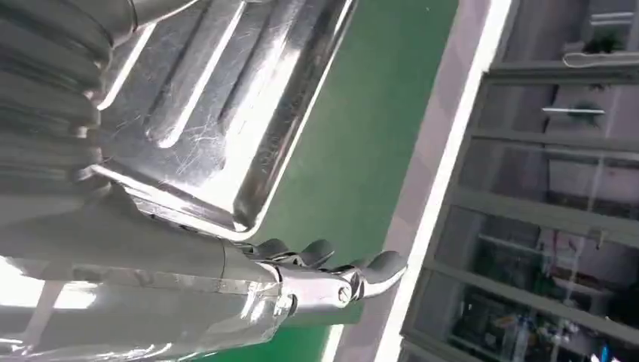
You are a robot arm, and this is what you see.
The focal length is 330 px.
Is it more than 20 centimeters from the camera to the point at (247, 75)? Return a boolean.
True
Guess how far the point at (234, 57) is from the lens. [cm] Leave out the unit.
23.6
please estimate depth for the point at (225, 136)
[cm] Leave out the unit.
24.1
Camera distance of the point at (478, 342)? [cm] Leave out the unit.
238.2
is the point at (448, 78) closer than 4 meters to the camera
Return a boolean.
True
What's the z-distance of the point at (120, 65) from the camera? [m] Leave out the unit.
0.184
